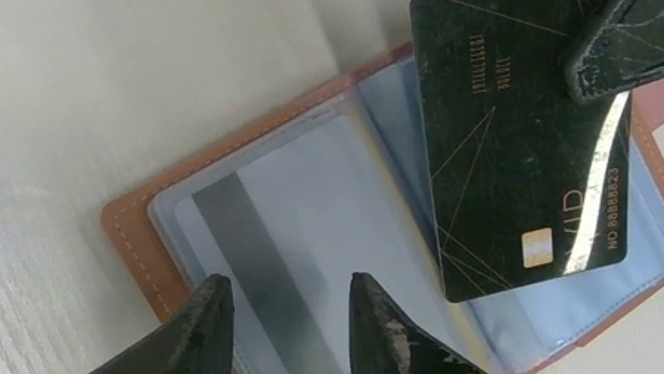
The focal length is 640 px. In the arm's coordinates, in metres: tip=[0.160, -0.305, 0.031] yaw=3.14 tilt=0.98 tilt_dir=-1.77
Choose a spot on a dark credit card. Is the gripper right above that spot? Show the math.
Dark credit card: pixel (511, 179)
Where the gripper would land: (275, 287)
Offset right in the image ~ 0.058 m
Offset up in the image ~ 0.027 m
Image right, in the arm's axes = (cos(yaw), sin(yaw)) = (cos(3.14), sin(3.14)) = (-1.000, 0.002)
Image up, in the arm's axes = (-sin(yaw), cos(yaw)) = (-0.002, -1.000)
Move = offset right * image right + offset up * image up = 0.058 * (-1.000, 0.002) + 0.027 * (-0.002, -1.000) = (-0.058, -0.027) m
Goal = tip + move = (0.160, -0.305) + (-0.058, -0.027) = (0.102, -0.332) m
Distance to move = sqrt((-0.058)**2 + (-0.027)**2) = 0.064 m
Lined up (within 0.02 m)? 0.064 >= 0.02, so no
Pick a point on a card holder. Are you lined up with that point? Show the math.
Card holder: pixel (326, 187)
Where the gripper would land: (275, 287)
Offset right in the image ~ 0.013 m
Offset up in the image ~ 0.026 m
Image right, in the arm's axes = (cos(yaw), sin(yaw)) = (cos(3.14), sin(3.14)) = (-1.000, 0.002)
Image up, in the arm's axes = (-sin(yaw), cos(yaw)) = (-0.002, -1.000)
Move = offset right * image right + offset up * image up = 0.013 * (-1.000, 0.002) + 0.026 * (-0.002, -1.000) = (-0.013, -0.026) m
Goal = tip + move = (0.160, -0.305) + (-0.013, -0.026) = (0.147, -0.331) m
Distance to move = sqrt((-0.013)**2 + (-0.026)**2) = 0.029 m
Lined up (within 0.02 m)? 0.029 >= 0.02, so no
